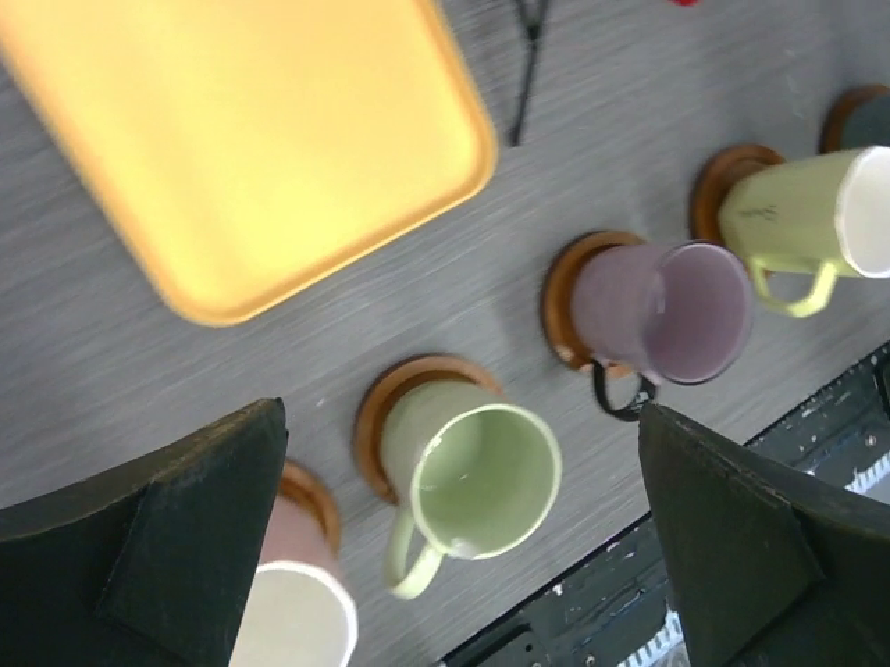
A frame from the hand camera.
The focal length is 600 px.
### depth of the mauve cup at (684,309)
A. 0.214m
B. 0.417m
B

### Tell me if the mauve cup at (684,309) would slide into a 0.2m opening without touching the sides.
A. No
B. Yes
B

